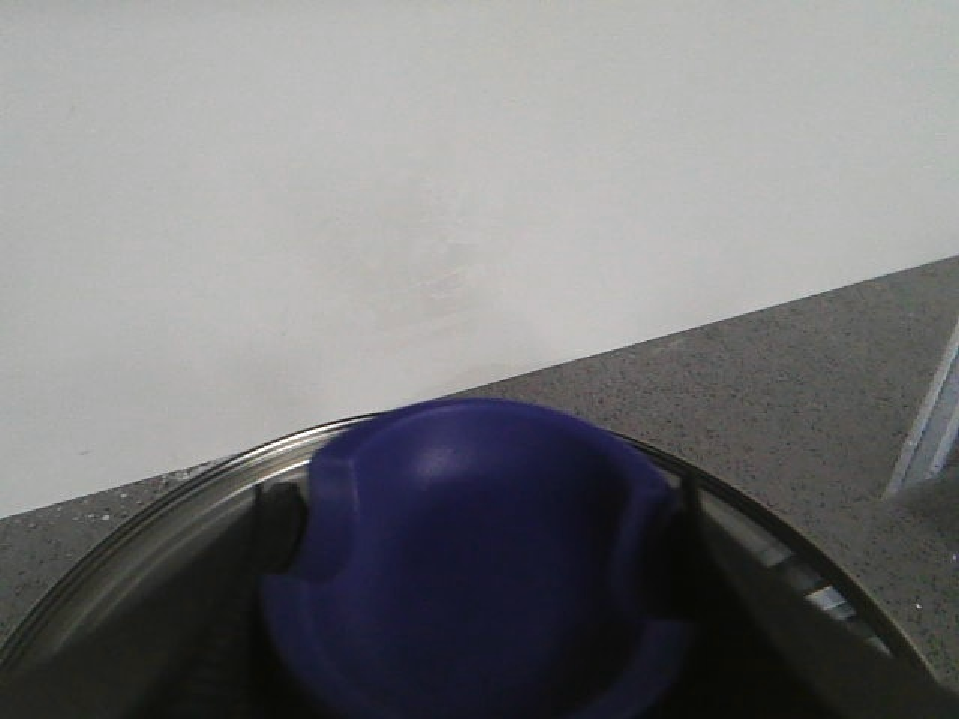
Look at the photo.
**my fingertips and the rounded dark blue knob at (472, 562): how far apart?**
0.4 centimeters

